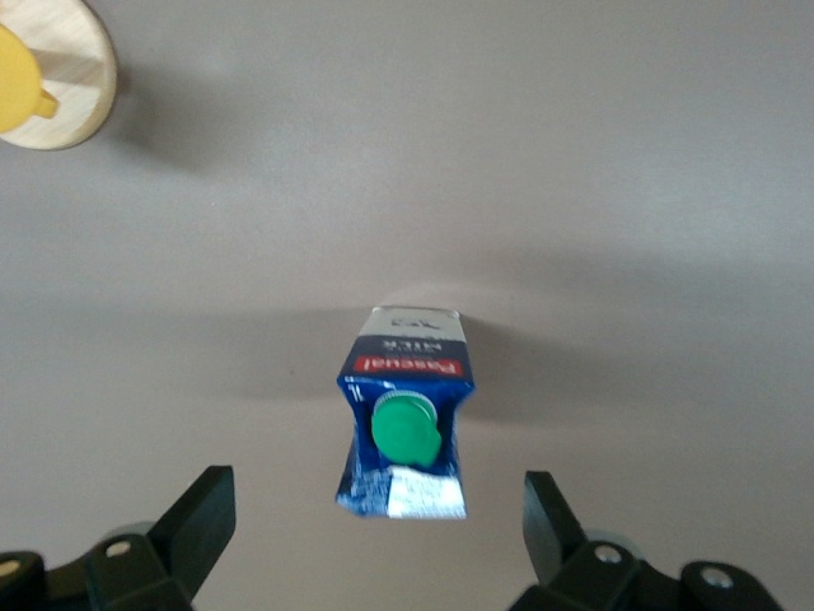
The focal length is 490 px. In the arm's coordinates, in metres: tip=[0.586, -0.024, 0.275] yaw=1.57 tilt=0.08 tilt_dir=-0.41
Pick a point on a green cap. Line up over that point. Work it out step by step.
Green cap: pixel (405, 433)
Where the gripper would land: (393, 417)
Gap right in the picture ≈ 0.005 m
Gap up in the picture ≈ -0.007 m
Picture right, in the arm's axes = (cos(yaw), sin(yaw)) = (cos(1.57), sin(1.57)) = (0.001, 1.000)
Picture up, in the arm's axes = (-sin(yaw), cos(yaw)) = (-1.000, 0.001)
Move = gap right * picture right + gap up * picture up = 0.005 * (0.001, 1.000) + (-0.007) * (-1.000, 0.001) = (0.007, 0.005) m
Target = tip + move = (0.586, -0.024) + (0.007, 0.005) = (0.593, -0.019) m
Distance to move = sqrt(0.007^2 + 0.005^2) = 0.009 m
Already lined up (within 0.02 m)? 0.009 < 0.02, so yes
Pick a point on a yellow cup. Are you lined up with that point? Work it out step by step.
Yellow cup: pixel (23, 98)
Where the gripper would land: (393, 417)
Gap right in the picture ≈ -0.218 m
Gap up in the picture ≈ 0.170 m
Picture right, in the arm's axes = (cos(yaw), sin(yaw)) = (cos(1.57), sin(1.57)) = (0.001, 1.000)
Picture up, in the arm's axes = (-sin(yaw), cos(yaw)) = (-1.000, 0.001)
Move = gap right * picture right + gap up * picture up = -0.218 * (0.001, 1.000) + 0.170 * (-1.000, 0.001) = (-0.170, -0.218) m
Target = tip + move = (0.586, -0.024) + (-0.170, -0.218) = (0.416, -0.242) m
Distance to move = sqrt((-0.170)^2 + (-0.218)^2) = 0.276 m
Lined up (within 0.02 m)? 0.276 >= 0.02, so no
